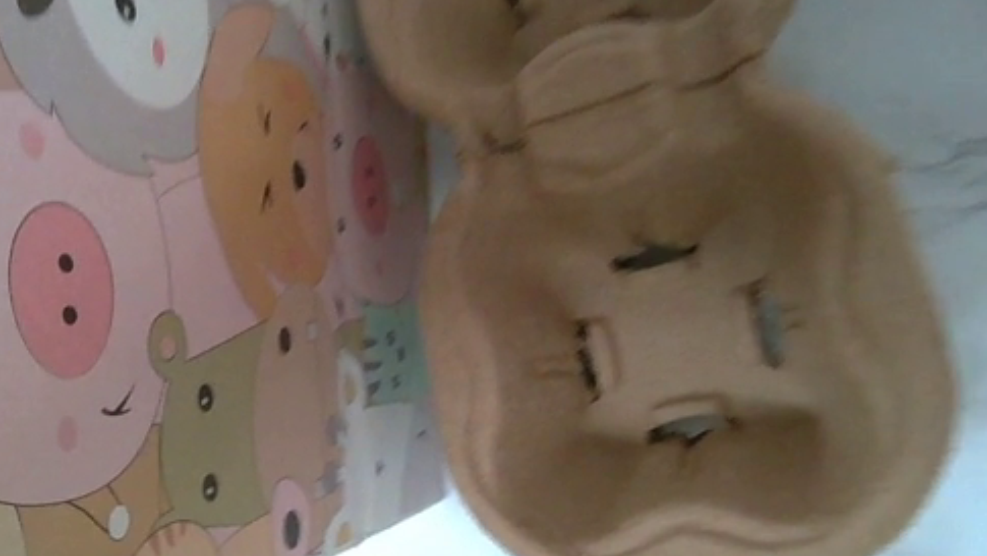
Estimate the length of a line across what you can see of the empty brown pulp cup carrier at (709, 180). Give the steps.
Actual span ≈ 9.5 cm
Endpoints: (430, 236), (873, 148)
Apparent span = √((873 − 430)² + (236 − 148)²) = 452 px
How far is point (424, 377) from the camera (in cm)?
24.7
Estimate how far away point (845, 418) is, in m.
0.165
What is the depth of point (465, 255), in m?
0.195
